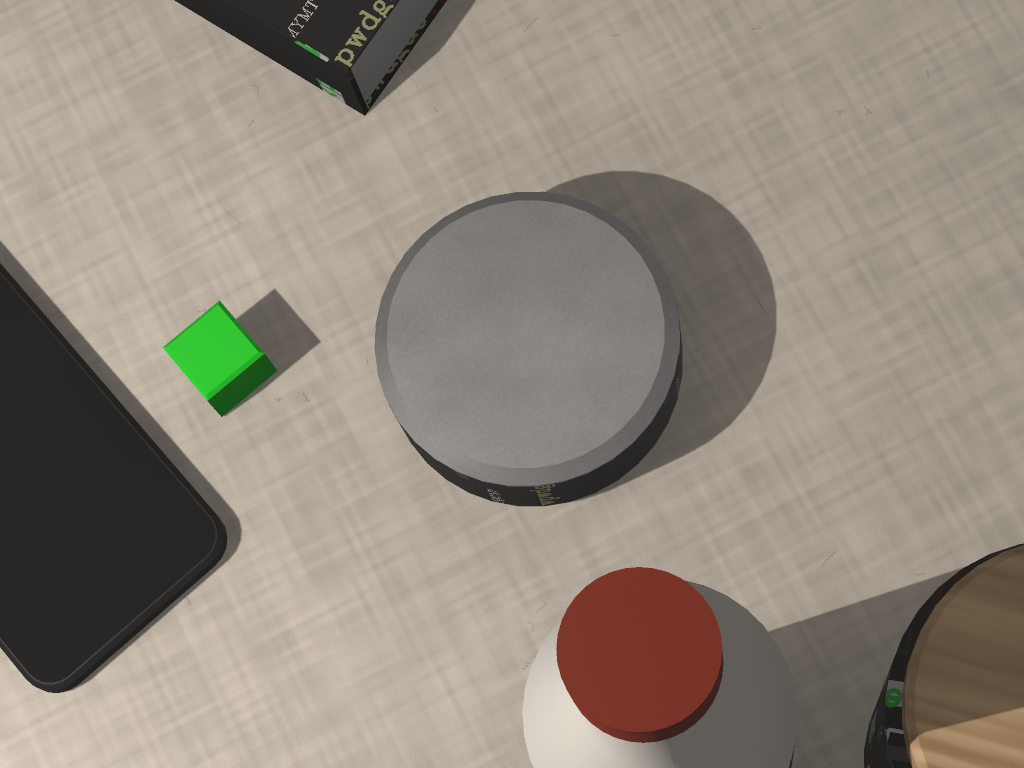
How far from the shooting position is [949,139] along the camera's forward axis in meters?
0.687

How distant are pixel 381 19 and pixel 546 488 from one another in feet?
0.477

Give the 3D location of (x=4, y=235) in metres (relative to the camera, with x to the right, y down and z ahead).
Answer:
(-0.153, -0.045, 0.709)

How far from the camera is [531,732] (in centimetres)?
51.0

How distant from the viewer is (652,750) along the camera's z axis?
17.78 inches

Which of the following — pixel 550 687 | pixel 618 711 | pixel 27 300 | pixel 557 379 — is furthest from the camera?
pixel 27 300

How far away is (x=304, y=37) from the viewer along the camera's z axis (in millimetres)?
679

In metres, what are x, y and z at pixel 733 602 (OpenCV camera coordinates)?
(0.049, 0.048, 0.517)

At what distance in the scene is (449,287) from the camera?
0.654 meters

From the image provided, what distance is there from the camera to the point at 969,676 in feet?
1.680

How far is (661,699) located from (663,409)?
0.233m

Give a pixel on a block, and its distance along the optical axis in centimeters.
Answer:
[220, 358], 67.0 centimeters

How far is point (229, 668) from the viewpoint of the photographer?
668 millimetres

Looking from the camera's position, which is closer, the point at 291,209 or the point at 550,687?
the point at 550,687

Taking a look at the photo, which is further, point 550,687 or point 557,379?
point 557,379

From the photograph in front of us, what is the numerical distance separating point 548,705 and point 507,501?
170mm

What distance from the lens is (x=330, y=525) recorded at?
0.676 meters

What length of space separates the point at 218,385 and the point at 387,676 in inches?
3.75
